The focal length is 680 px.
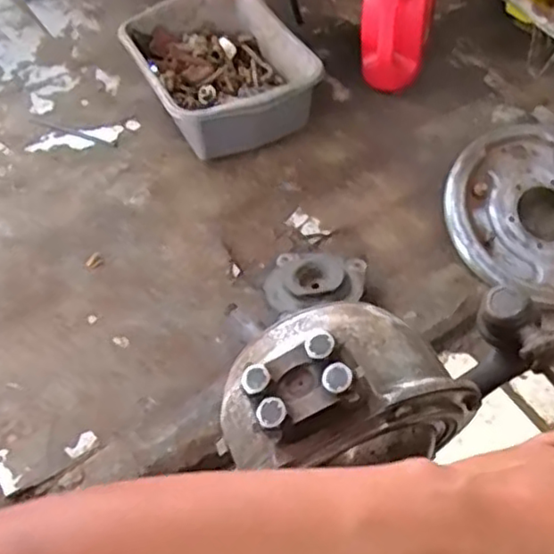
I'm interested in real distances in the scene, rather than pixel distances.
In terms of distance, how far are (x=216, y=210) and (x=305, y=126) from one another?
22.2 centimetres

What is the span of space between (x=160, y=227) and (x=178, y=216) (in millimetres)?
34

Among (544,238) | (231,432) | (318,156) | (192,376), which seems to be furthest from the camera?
(318,156)

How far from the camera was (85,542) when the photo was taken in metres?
0.266

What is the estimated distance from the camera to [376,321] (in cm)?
47.3

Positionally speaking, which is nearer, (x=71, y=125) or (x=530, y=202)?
(x=530, y=202)

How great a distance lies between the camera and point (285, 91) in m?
1.050

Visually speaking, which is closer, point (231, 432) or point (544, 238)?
point (231, 432)

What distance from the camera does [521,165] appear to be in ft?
3.244

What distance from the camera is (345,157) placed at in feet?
3.638

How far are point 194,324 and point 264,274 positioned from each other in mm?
131

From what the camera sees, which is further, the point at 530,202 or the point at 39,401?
the point at 530,202

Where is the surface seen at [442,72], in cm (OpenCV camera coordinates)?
(30.3, -37.1, 124.3)

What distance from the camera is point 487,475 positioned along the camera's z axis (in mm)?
339

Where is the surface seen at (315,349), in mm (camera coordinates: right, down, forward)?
(24, 44, 413)

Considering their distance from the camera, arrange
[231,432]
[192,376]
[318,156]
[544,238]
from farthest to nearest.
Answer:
1. [318,156]
2. [544,238]
3. [192,376]
4. [231,432]

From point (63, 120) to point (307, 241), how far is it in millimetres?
481

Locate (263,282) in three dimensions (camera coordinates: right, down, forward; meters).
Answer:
(-0.017, 0.008, 0.927)

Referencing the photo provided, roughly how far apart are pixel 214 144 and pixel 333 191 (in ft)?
0.653

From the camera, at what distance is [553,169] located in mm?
983

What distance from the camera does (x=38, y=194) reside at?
1.076 metres

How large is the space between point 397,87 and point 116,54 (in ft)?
1.647

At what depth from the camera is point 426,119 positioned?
1.168 m
